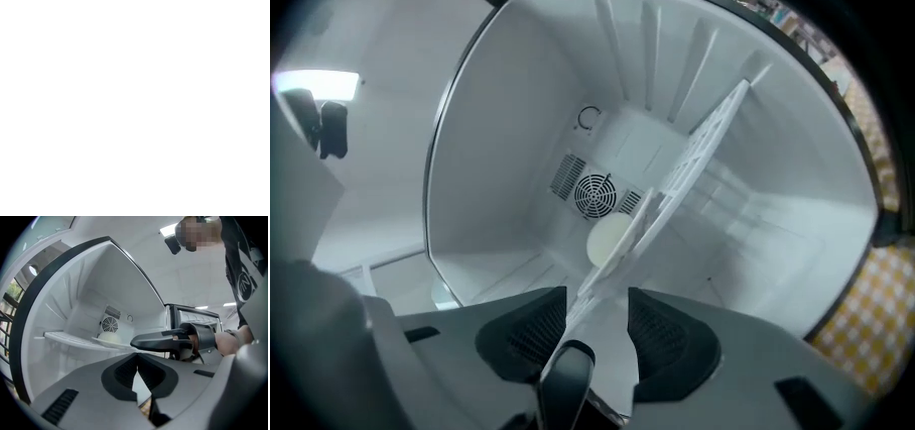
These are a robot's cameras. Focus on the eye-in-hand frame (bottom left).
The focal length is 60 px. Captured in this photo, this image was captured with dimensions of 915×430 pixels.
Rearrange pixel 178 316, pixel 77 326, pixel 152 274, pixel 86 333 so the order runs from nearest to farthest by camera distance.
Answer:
pixel 77 326
pixel 86 333
pixel 178 316
pixel 152 274

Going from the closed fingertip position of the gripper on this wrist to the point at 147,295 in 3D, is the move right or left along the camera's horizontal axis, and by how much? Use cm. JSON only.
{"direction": "right", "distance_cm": 4.6}

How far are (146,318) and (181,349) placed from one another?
1.002ft

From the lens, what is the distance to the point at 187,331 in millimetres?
92

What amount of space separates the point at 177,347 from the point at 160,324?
0.791 ft

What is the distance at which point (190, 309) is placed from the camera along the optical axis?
0.285m

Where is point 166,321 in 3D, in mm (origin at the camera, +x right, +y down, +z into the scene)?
(158, -5, 304)

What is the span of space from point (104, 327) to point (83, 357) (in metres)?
0.157

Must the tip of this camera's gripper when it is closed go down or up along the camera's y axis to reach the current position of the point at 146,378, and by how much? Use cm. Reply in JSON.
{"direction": "down", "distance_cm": 3.8}

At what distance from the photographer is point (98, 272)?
165mm

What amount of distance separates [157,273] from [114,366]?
10.051 ft

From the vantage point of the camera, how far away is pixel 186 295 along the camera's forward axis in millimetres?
2674

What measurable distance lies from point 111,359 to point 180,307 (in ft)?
1.252

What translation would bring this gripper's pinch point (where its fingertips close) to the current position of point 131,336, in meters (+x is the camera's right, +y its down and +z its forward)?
(-0.032, 0.034, 0.287)

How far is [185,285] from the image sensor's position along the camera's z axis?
2.224 metres

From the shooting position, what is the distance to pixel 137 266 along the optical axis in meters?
0.157

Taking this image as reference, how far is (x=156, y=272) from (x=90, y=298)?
2.882m

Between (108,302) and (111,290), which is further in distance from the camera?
(108,302)

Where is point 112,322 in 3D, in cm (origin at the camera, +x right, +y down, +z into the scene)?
(-11.0, -0.2, 30.3)

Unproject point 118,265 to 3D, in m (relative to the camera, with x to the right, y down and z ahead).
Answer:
(-0.052, -0.173, 0.148)

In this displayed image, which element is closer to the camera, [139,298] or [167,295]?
[139,298]

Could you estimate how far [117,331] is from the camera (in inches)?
12.73

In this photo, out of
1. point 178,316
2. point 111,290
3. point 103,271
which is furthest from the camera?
point 178,316

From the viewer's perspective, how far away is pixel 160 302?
29.0cm

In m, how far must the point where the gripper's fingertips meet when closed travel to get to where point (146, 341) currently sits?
0.027

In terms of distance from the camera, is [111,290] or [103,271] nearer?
[103,271]

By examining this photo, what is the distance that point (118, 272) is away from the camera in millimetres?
171
